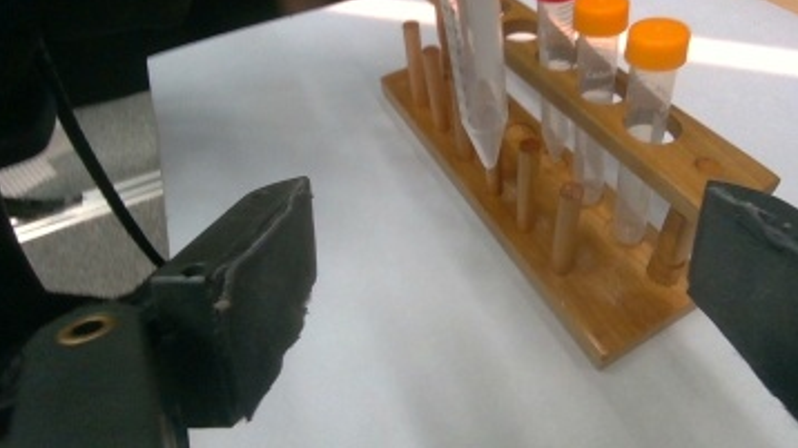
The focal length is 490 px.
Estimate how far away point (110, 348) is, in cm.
5.7
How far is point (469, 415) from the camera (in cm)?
20.4
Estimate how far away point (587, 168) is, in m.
0.24
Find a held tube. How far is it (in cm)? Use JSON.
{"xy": [473, 23], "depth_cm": 13.6}
